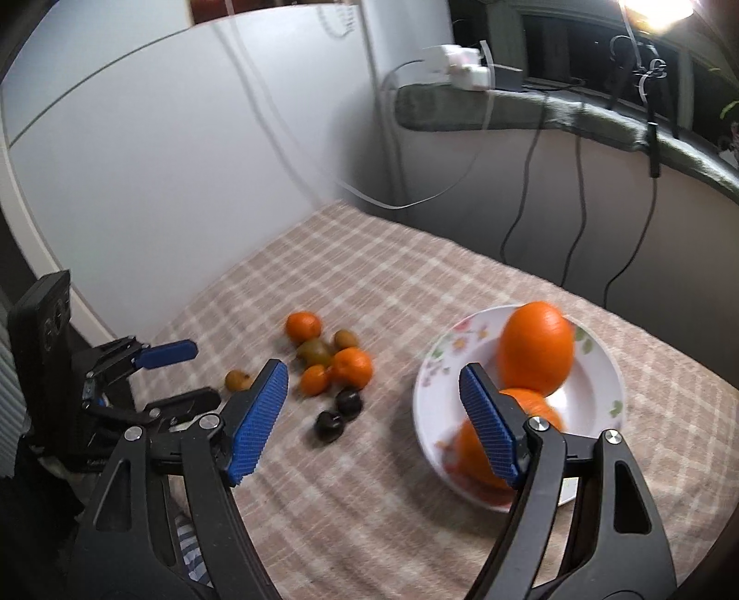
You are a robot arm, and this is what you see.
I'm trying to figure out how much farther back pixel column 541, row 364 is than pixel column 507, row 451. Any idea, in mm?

Around 104 millimetres, I think.

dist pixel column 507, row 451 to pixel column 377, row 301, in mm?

Around 261 millimetres, point to point.

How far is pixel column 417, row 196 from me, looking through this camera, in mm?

I'd estimate 573 millimetres.

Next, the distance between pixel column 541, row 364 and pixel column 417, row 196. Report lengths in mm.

Close to 476 millimetres.

